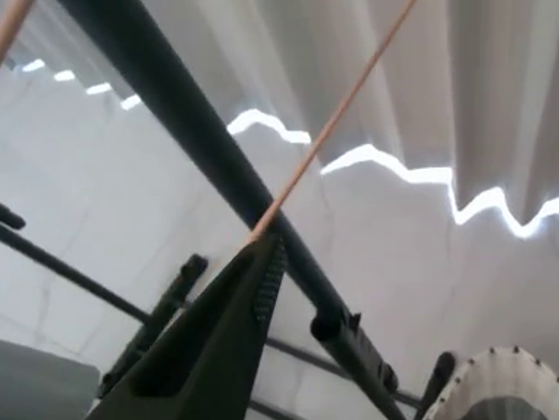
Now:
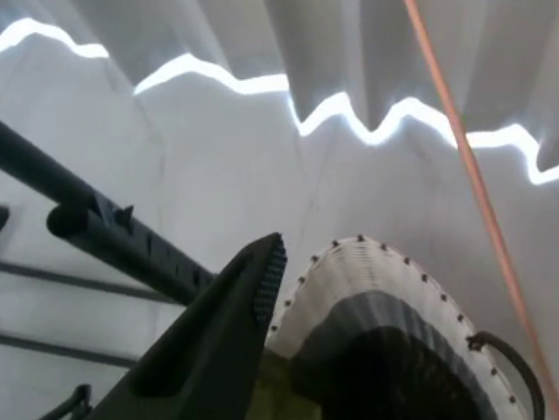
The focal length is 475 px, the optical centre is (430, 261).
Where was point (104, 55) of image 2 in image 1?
[306, 141]
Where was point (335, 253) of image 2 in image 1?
[490, 359]
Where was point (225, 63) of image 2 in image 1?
[400, 155]
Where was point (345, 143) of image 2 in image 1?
[495, 234]
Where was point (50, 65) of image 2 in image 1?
[261, 146]
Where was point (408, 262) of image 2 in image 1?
out of view
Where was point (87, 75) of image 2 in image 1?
[287, 157]
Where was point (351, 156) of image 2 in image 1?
[498, 247]
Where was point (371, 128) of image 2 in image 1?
[523, 222]
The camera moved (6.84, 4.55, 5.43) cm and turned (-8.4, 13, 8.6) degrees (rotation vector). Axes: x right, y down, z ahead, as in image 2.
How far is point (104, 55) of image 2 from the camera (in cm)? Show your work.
Same point in image 1: (306, 141)
Lens distortion: too large to triangulate
Estimated depth ≈ 113.6 cm
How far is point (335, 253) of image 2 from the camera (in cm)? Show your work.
Same point in image 1: (490, 359)
Lens distortion: small
With the camera's turn undone = (490, 359) rotated by (8.4, -13, -8.6) degrees = (390, 286)
Disparity in x = 390 − 335 = 55 px
Pixels from centre = 390 − 430 = -40 px
Depth = (focal length × move right − pixels from centre × move ahead) ÷ disparity = (475 × 6.84 − (-40) × 5.43) ÷ 55 = (3249 − (-217.2)) ÷ 55 = 3466.2 ÷ 55 = 63.0 cm
